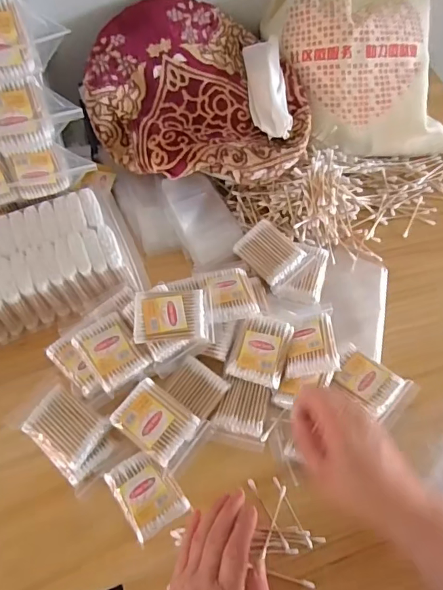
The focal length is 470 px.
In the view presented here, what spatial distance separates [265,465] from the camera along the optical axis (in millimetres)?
482

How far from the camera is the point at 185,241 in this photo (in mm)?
594

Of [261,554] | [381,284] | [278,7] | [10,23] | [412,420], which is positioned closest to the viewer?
[10,23]

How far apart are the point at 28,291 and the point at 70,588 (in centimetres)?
29.4

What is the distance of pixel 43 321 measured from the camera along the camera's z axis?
0.56m

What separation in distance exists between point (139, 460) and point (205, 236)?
0.912 feet

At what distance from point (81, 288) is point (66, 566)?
0.28m

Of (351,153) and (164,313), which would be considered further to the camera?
(351,153)

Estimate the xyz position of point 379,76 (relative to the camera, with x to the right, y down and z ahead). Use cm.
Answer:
(20.7, -28.6, 62.3)

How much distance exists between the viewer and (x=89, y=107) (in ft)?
1.93

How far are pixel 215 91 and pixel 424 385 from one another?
0.44 meters

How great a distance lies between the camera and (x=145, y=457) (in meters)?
0.47

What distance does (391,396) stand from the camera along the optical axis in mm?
497

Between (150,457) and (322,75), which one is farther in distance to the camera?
(322,75)

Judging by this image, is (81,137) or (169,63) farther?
(81,137)

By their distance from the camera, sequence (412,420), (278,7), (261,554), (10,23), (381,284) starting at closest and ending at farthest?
(10,23) → (261,554) → (412,420) → (381,284) → (278,7)

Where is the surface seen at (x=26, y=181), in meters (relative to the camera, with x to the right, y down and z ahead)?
(-0.220, -0.128, 0.534)

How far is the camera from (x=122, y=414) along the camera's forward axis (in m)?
0.47

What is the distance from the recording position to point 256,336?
0.52 metres

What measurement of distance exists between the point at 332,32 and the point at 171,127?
0.24m

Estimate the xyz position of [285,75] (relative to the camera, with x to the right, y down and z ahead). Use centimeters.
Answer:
(8.4, -28.9, 62.8)

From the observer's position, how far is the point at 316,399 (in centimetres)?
40.2

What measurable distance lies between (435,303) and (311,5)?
0.41 metres
